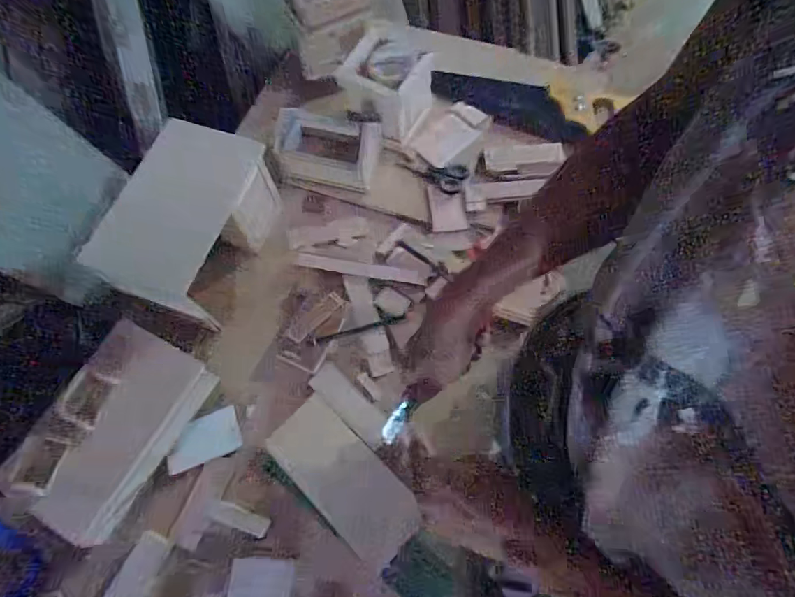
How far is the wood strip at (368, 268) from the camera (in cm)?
62.4
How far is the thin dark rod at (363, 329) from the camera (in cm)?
59.2
